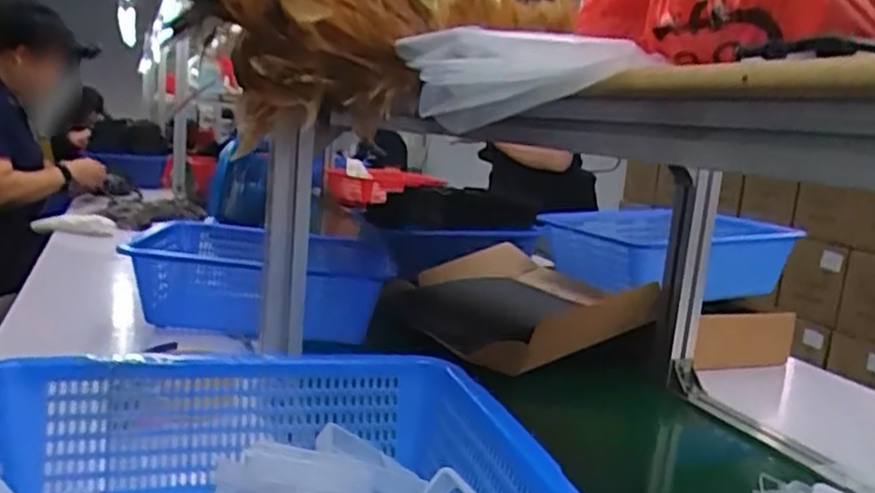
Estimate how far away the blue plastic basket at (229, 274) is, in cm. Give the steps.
Edge pixels: (116, 247), (384, 280)
Physical span ≈ 43.6 cm
Span in pixels = √((384 − 116)² + (280 − 247)²) = 270 px
Focal length ≈ 720 px
Distance from the camera = focal length × physical span ÷ span in pixels = 720 × 43.6 ÷ 270 = 116.3 cm
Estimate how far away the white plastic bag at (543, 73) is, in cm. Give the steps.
Edge pixels: (420, 116), (661, 55)
Physical span ≈ 17.9 cm
Span in pixels = √((661 − 420)² + (116 − 55)²) = 249 px
Distance from the camera = focal length × physical span ÷ span in pixels = 720 × 17.9 ÷ 249 = 51.8 cm
